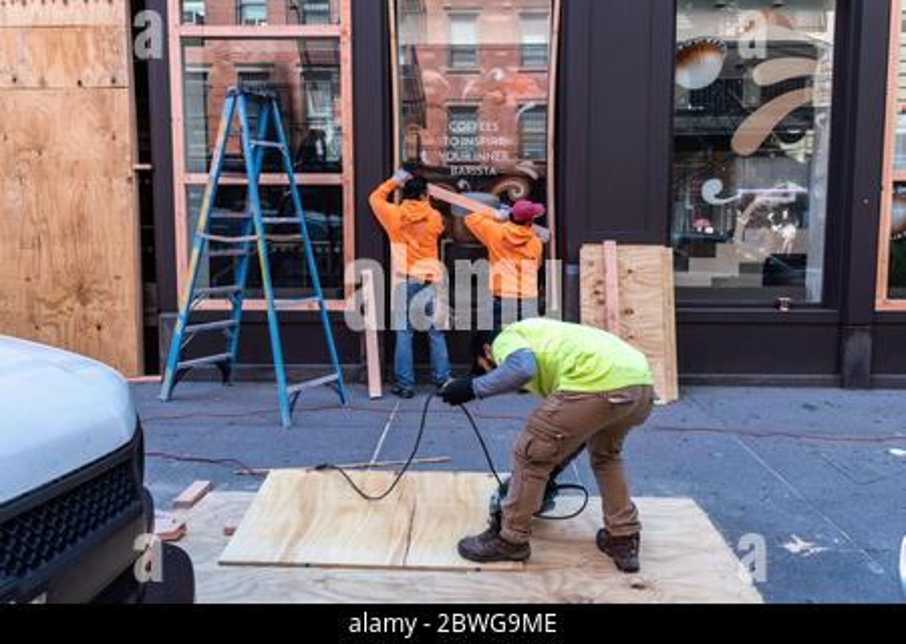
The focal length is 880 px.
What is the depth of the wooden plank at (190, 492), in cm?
481.4
